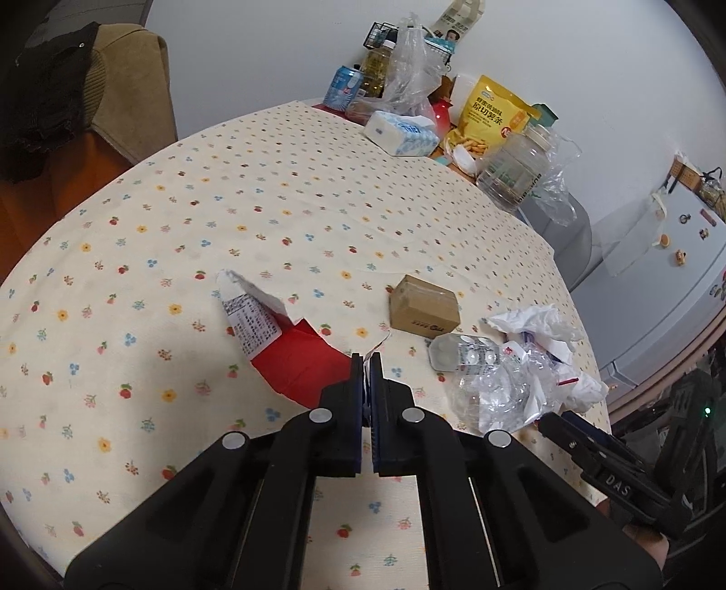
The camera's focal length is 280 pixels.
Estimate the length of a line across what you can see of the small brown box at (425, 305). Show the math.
Physical size ≈ 3.9 cm
Opposite edges: (418, 334), (432, 284)
Size in pixels = √((432 − 418)² + (334 − 284)²) = 52 px
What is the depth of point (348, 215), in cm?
27.0
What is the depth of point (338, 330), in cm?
17.9
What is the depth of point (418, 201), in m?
0.371
